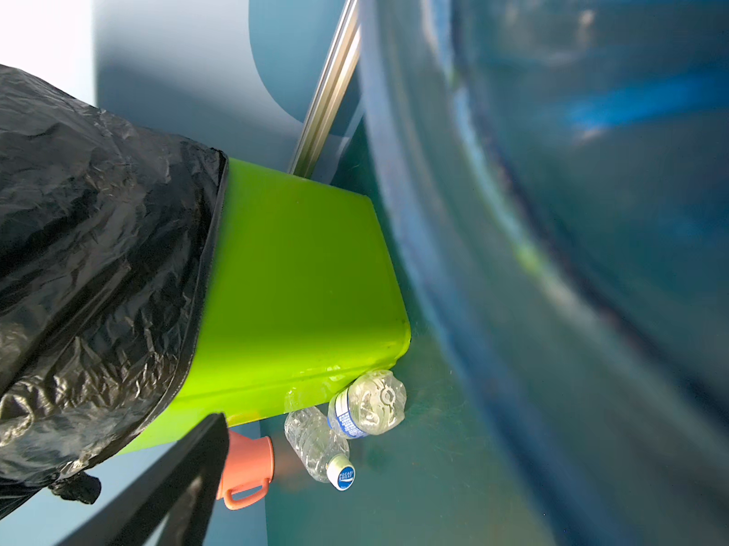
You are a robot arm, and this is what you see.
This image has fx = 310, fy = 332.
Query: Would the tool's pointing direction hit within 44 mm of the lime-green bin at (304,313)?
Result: No.
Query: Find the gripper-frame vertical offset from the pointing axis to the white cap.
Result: Down: 316 mm.
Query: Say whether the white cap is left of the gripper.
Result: Yes.
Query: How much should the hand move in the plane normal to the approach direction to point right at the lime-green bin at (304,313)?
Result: Left: 56 mm, down: 88 mm.
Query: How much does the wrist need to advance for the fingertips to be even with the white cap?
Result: 167 mm.
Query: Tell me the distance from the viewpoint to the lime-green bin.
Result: 285 mm.
